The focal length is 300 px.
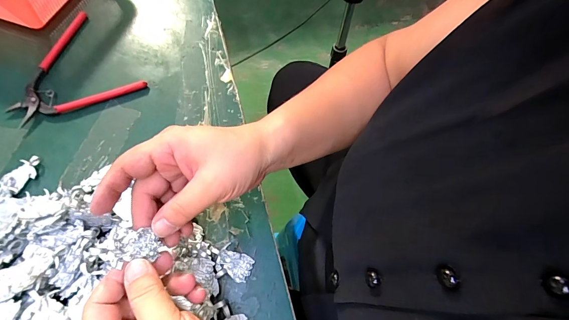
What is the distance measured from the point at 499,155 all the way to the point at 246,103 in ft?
3.783

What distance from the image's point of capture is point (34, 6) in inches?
14.39

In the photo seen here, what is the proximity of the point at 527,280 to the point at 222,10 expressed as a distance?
1603mm

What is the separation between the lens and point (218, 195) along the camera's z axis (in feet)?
0.698

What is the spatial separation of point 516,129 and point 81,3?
0.517 m

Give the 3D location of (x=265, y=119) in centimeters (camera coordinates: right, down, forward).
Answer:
(-1.6, -3.4, 25.7)

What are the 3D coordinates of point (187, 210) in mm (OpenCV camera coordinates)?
(-68, 36, 211)

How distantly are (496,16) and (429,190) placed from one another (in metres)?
0.110

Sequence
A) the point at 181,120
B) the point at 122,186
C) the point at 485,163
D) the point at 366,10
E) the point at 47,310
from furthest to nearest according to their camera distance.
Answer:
the point at 366,10, the point at 181,120, the point at 47,310, the point at 122,186, the point at 485,163

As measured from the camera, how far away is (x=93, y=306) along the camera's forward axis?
188 mm

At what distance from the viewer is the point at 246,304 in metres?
0.270

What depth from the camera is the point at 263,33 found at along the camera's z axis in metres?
1.463

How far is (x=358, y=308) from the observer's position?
0.619ft

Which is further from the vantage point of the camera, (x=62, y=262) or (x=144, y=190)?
(x=62, y=262)

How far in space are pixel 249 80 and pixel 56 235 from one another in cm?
109.0

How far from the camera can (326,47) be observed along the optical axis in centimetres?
138.8

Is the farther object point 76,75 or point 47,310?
point 76,75

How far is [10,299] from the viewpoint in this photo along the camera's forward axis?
237 millimetres

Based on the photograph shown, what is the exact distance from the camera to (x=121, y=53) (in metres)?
0.385

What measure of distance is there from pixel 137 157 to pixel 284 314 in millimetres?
182

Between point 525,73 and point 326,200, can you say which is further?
point 326,200

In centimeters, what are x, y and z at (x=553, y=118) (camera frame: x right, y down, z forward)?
(12.5, -2.0, 14.1)

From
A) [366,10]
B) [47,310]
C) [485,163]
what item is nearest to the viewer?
[485,163]
